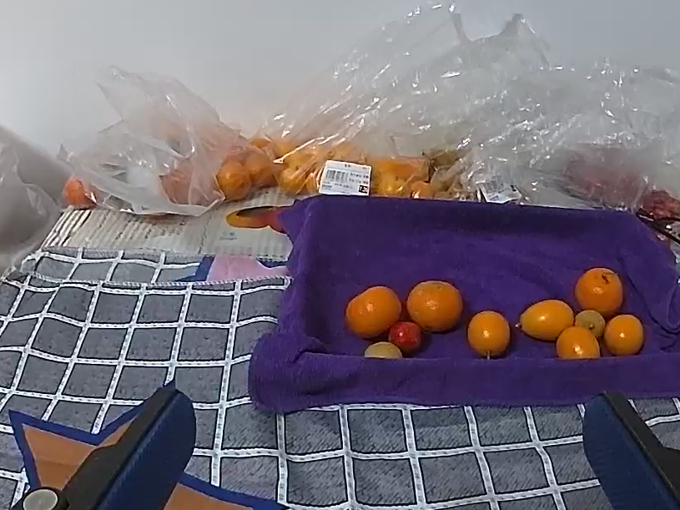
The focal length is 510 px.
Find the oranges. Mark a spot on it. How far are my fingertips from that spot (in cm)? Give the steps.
Where the fingertips would meet: pixel (388, 386), depth ≈ 13.1 cm
Oranges: pixel (435, 304), depth ≈ 37.6 cm
Forward = object depth − fingertip depth = 37.6 − 13.1 = 24.5 cm
Right of the fingertips ≈ 3.4 cm
Down from the fingertips ≈ 0.3 cm
Total distance = √(forward² + right² + down²) = √(24.5² + 3.4² + 0.3²) = 24.7 cm
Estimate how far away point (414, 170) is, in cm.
52.8
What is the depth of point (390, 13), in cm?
53.1
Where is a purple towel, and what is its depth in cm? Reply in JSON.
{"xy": [481, 249], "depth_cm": 48.0}
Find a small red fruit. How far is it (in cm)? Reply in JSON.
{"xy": [403, 335], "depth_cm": 35.7}
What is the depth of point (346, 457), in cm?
29.3
